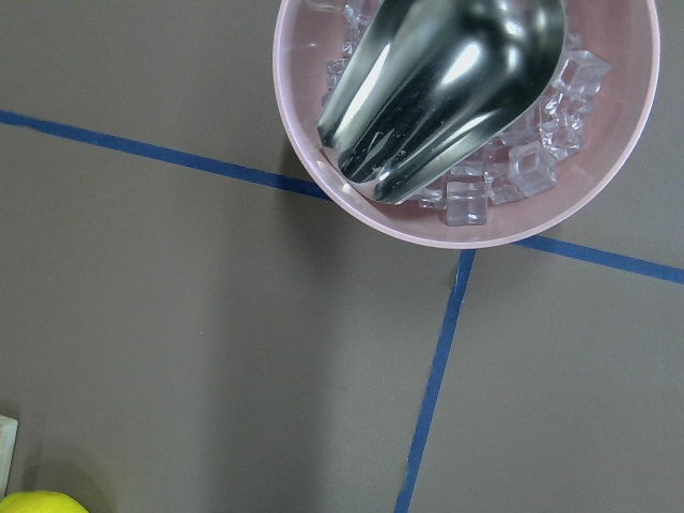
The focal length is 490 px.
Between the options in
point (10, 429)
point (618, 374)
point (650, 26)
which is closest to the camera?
point (650, 26)

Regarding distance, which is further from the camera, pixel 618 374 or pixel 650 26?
pixel 618 374

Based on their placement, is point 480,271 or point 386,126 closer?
point 386,126

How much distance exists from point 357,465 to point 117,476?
0.190m

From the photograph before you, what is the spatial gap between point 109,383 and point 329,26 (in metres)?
0.309

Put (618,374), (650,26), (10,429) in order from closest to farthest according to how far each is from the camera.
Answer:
(650,26) → (618,374) → (10,429)

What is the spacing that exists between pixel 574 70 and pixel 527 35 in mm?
52

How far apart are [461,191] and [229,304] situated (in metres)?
0.189

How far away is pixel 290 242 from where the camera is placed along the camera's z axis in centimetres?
36.9

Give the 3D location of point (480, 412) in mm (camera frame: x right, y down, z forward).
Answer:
(102, 117, 366)

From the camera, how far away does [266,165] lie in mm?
367

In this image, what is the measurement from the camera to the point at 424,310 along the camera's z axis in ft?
1.196

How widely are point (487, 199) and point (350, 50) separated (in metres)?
0.130

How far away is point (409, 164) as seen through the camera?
0.294 metres

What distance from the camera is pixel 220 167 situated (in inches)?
14.52

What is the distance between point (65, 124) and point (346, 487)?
350 millimetres

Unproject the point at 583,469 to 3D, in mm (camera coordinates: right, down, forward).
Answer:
(177, 159, 364)

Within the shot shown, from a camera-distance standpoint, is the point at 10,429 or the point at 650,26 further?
the point at 10,429

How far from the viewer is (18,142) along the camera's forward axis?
1.242ft

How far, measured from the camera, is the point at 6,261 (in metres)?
0.385

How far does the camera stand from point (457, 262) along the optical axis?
361 mm

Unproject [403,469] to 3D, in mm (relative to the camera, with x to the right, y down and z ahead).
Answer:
(45, 162, 373)

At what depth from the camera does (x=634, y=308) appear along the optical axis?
1.162 feet
